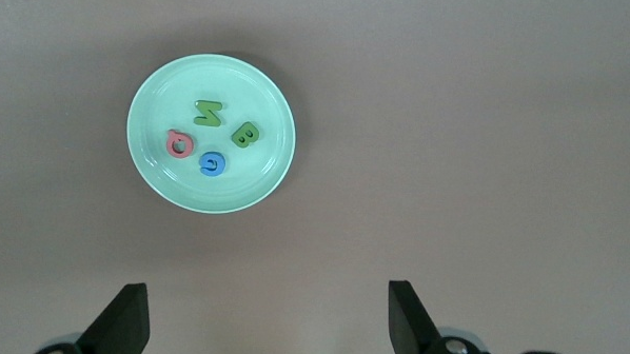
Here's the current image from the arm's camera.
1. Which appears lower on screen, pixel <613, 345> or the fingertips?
Pixel <613, 345> is lower in the photo.
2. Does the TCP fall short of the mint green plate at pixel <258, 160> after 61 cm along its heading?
no
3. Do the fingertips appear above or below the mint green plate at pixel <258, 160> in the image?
In the image, the fingertips are below the mint green plate at pixel <258, 160>.
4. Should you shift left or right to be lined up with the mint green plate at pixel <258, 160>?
I'd say left.
